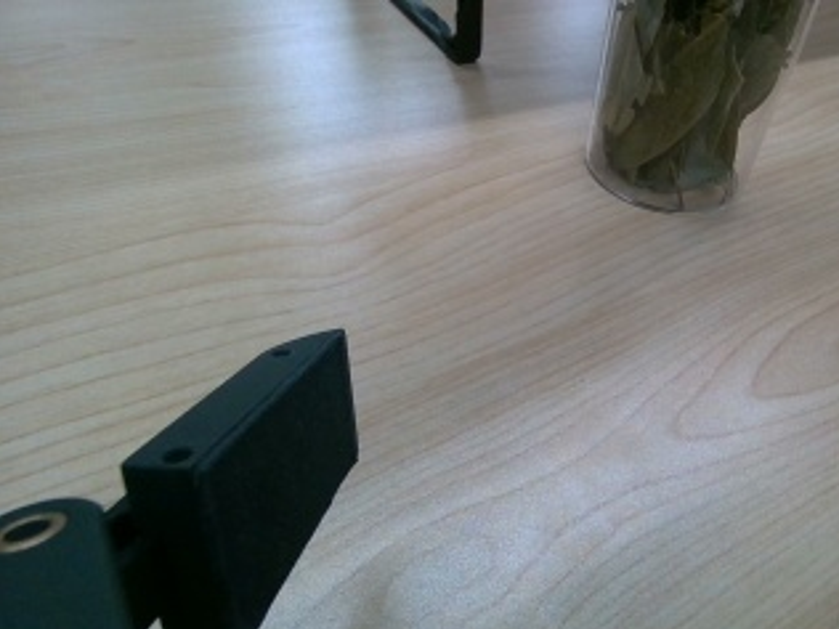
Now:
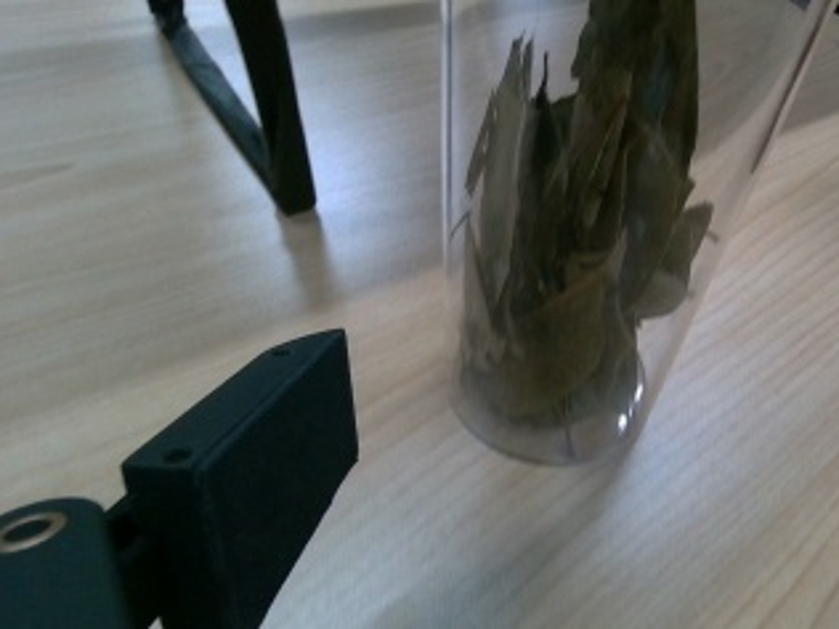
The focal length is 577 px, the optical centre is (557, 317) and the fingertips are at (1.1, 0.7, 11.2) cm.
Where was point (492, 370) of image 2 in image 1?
[634, 120]
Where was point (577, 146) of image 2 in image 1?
out of view
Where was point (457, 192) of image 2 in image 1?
out of view
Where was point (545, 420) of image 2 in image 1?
[663, 180]
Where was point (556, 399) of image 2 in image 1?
[677, 138]
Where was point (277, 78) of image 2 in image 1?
out of view
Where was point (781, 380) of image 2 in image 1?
out of view
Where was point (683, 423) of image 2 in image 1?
[767, 204]
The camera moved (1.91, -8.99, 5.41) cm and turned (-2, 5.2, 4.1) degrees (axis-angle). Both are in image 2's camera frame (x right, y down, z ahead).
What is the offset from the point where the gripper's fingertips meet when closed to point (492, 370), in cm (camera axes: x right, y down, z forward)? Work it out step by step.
In image 1: (634, 120)
Lens distortion: small
Corrected for the turn = (634, 120) rotated by (2, -5.2, -4.1) degrees = (567, 95)
Parallax in y = 95 − 370 = -275 px
Pixels from centre = 95 − 317 = -222 px
Depth = (focal length × move down − pixels from centre × move ahead) / parallax = (577 × (-8.99) − (-222) × 5.41) / (-275) = (-5187.23 − (-1201.02)) / (-275) = -3986.21 / (-275) = 14.5 cm
Right of the camera = (x − centre x) × depth / focal length = (492 − 557) × 14.5 / 577 = -1.6 cm
Down from the camera = (y − centre y) × depth / focal length = (370 − 317) × 14.5 / 577 = 1.3 cm
From the fingertips = (right, down, depth) − fingertips = (-1.6, 1.3, 14.5) − (1.1, 0.7, 11.2) = (-2.7, 0.6, 3.3) cm
Between the fingers? no
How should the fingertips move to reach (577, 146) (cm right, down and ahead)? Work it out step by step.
In image 1: out of view, so can't triangulate
Depth by eye ≈ 10.3 cm
Right of the camera = (x − centre x) × depth / focal length = (577 − 557) × 10.3 / 577 = 0.4 cm
Down from the camera = (y − centre y) × depth / focal length = (146 − 317) × 10.3 / 577 = -3.1 cm
From the fingertips = (right, down, depth) − fingertips = (0.4, -3.1, 10.3) − (1.1, 0.7, 11.2) = (-0.7, -3.8, -0.9) cm
Between the fingers? no
